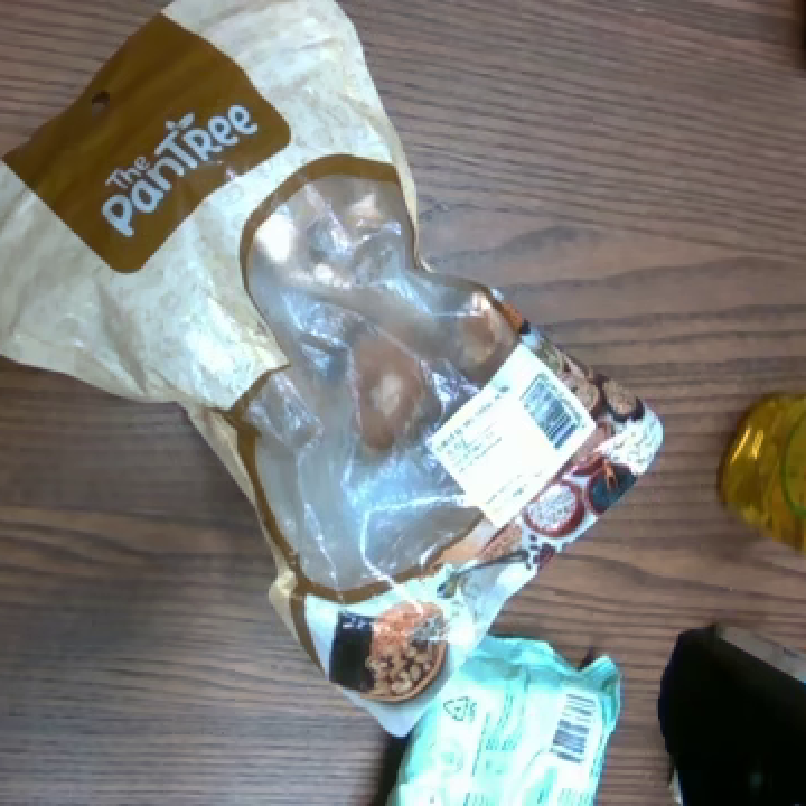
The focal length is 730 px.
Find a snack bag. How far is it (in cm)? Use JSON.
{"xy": [175, 254], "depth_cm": 20.0}
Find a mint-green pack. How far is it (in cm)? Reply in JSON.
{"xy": [518, 724], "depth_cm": 25.9}
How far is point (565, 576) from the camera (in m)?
0.28
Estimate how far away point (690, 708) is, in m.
0.09
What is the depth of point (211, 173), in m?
0.20
